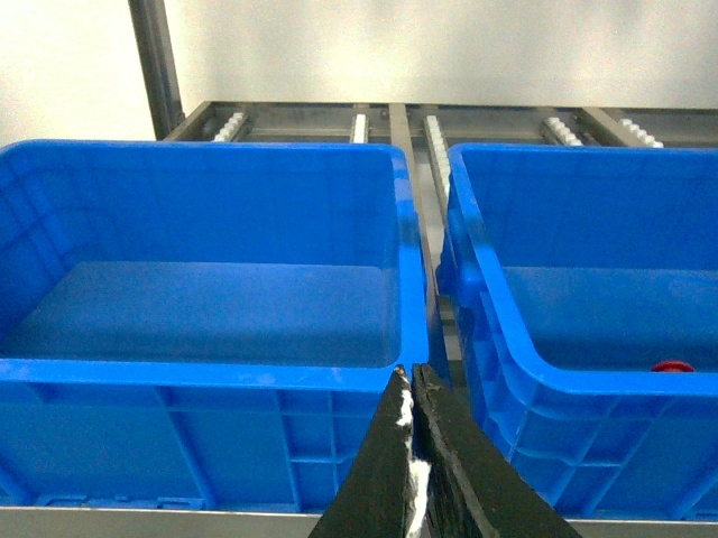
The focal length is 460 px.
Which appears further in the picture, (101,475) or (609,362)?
(609,362)

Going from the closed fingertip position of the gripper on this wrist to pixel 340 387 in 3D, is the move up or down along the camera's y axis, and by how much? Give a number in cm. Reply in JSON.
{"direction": "down", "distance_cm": 2.8}

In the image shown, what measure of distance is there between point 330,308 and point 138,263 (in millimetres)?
252

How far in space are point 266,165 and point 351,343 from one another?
0.21m

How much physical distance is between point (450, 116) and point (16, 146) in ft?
2.71

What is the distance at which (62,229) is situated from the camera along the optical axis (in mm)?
528

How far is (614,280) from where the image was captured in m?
0.55

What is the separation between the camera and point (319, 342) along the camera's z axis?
47.2 centimetres

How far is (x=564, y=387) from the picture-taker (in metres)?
0.23

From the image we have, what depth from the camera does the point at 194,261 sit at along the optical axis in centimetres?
56.2

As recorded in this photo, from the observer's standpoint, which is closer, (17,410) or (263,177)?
(17,410)

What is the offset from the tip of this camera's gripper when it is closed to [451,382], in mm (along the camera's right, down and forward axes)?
(64, 66, 314)

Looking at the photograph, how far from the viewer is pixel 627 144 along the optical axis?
0.87 m

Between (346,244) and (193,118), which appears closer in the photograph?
(346,244)

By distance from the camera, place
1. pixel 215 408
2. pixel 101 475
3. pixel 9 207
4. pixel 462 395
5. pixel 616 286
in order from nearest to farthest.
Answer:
pixel 215 408, pixel 101 475, pixel 462 395, pixel 9 207, pixel 616 286

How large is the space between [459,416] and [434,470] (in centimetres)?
1.1

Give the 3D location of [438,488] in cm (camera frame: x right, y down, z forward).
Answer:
(1.2, 3.6, 8.0)

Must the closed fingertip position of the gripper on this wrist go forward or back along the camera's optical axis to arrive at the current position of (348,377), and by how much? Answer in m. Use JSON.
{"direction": "forward", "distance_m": 0.129}

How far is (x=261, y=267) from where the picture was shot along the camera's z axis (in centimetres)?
55.7

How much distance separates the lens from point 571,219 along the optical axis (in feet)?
1.71

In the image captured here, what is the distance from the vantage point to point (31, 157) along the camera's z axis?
476mm

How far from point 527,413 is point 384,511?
21.2cm

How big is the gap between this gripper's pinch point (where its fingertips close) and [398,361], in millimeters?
141

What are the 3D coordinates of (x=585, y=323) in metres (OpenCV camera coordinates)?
(0.235, 0.042, 0.499)

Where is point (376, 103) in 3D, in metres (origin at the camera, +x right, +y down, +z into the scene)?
(0.012, -0.413, 1.027)

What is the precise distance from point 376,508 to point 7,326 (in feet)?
1.82

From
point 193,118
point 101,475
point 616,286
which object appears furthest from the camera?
point 193,118
